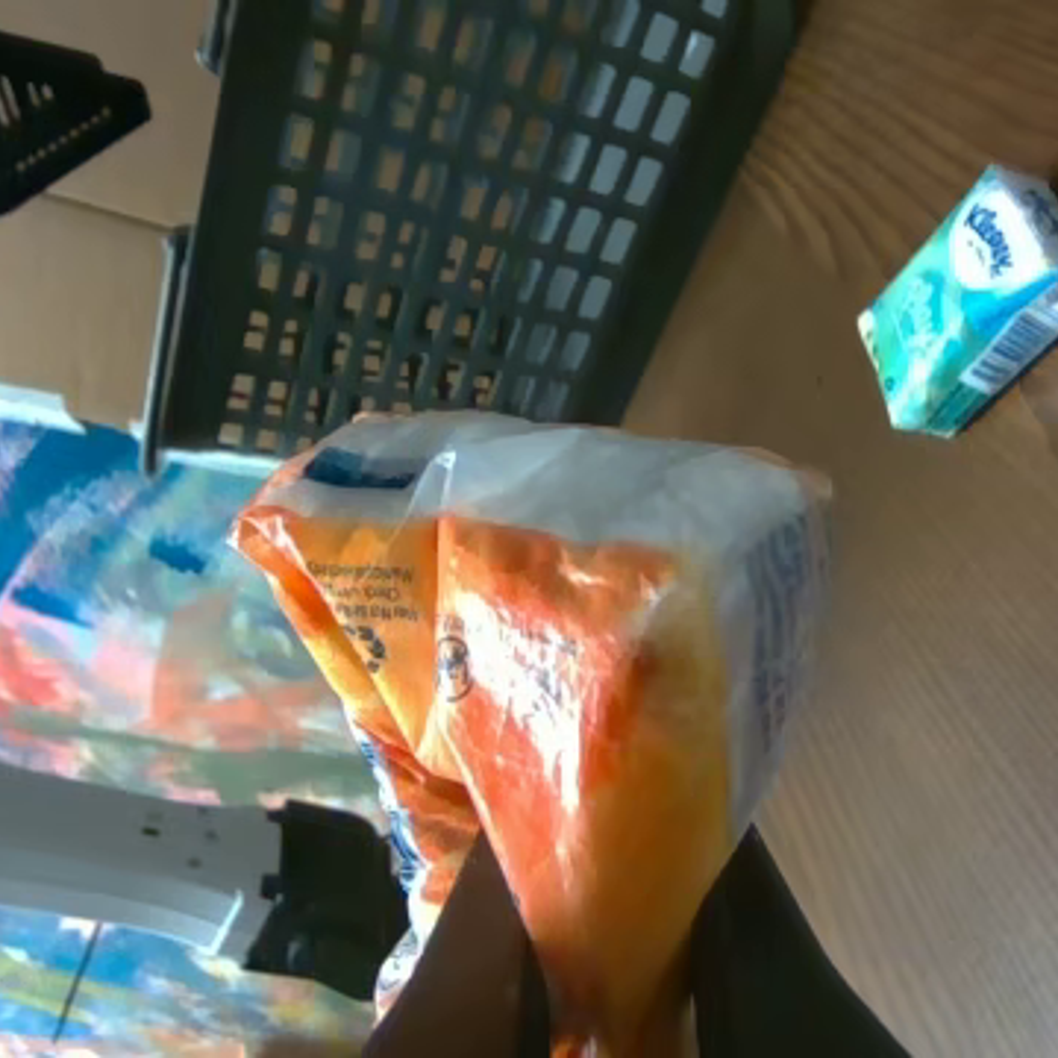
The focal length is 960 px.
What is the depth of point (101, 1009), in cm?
141.3
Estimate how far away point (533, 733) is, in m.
0.072
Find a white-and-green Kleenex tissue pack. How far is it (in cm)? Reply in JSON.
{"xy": [1003, 280], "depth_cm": 28.3}
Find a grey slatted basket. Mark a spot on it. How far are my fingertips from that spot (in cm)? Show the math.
Where the fingertips would meet: at (585, 874), depth: about 9.5 cm
Grey slatted basket: at (474, 148), depth: about 49.3 cm
Ahead = object depth - fingertip depth = 49.3 - 9.5 = 39.8 cm
Right of the fingertips: about -5.8 cm
Down from the fingertips: about -22.9 cm
Total distance = sqrt(ahead^2 + right^2 + down^2) = sqrt(39.8^2 + (-5.8)^2 + (-22.9)^2) = 46.3 cm
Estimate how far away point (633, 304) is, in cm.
57.3
